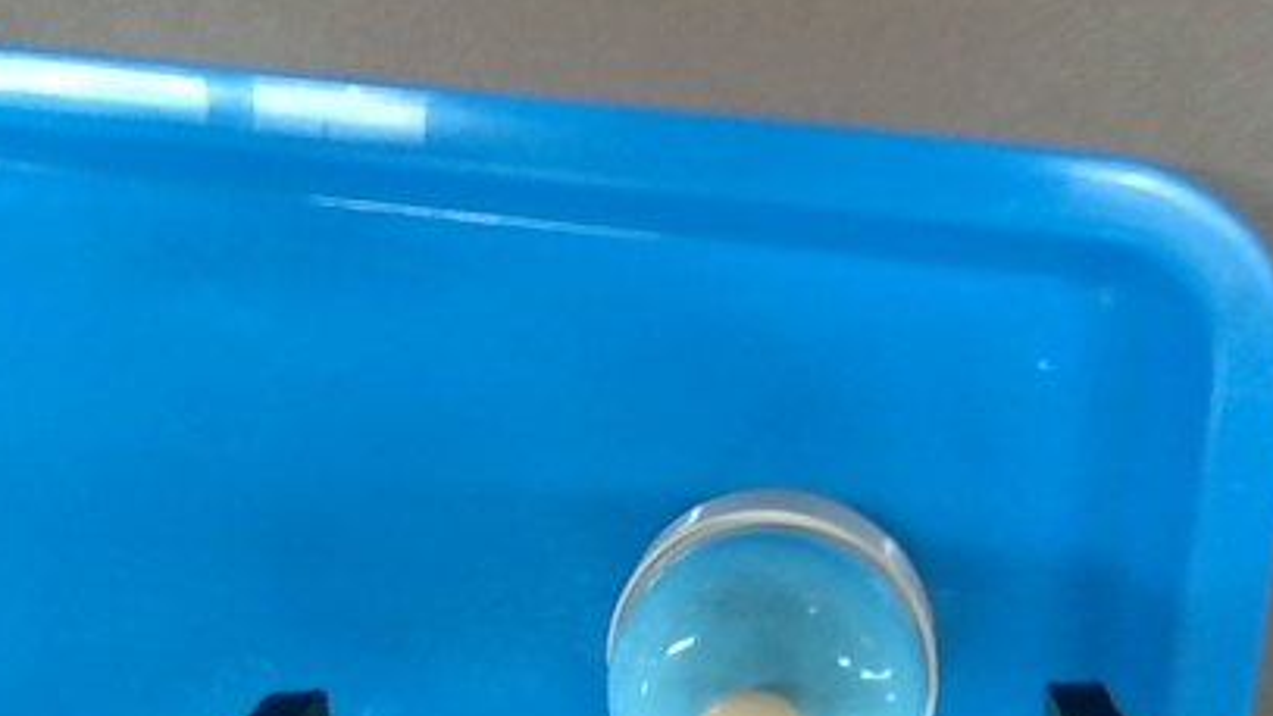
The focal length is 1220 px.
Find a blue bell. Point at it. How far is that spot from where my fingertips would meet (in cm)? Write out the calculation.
Where the fingertips would meet: pixel (687, 708), depth ≈ 16.4 cm
Blue bell: pixel (770, 673), depth ≈ 20.7 cm
Forward = object depth - fingertip depth = 20.7 - 16.4 = 4.3 cm
Right of the fingertips ≈ 1.1 cm
Down from the fingertips ≈ 1.0 cm
Straight-line distance = sqrt(forward^2 + right^2 + down^2) = sqrt(4.3^2 + 1.1^2 + 1.0^2) = 4.5 cm
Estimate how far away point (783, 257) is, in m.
0.236
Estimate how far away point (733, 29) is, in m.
0.235
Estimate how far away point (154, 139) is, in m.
0.218
